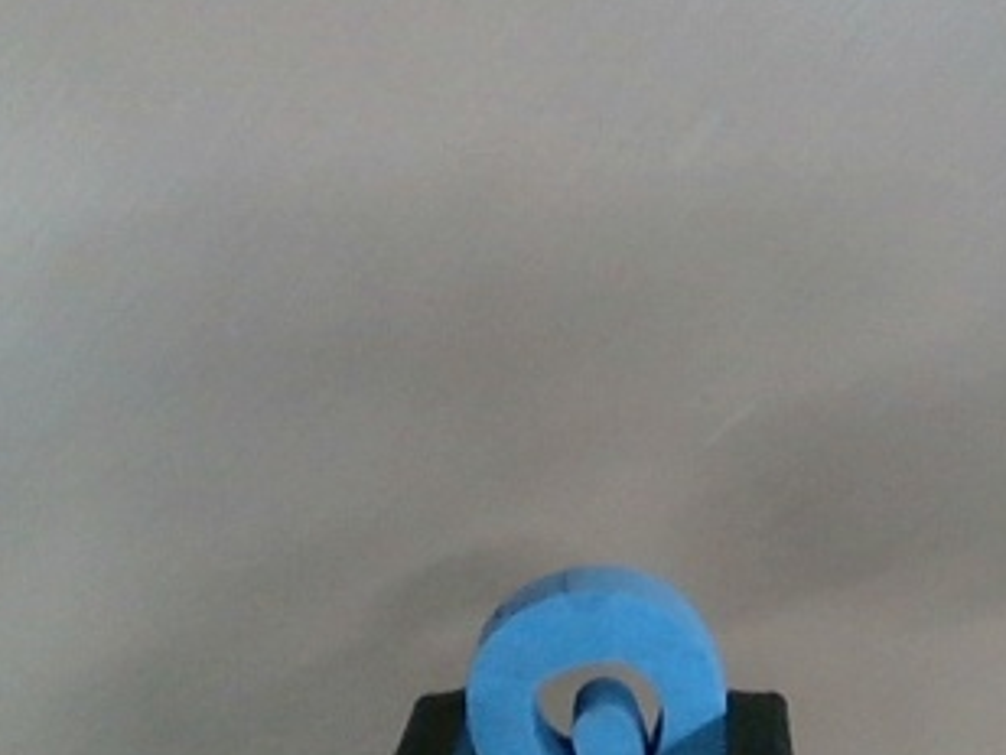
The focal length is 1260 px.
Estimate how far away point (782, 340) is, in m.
0.200
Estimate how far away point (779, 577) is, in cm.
20.7
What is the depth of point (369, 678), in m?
0.208
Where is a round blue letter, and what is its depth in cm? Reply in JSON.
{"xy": [590, 701], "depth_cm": 14.6}
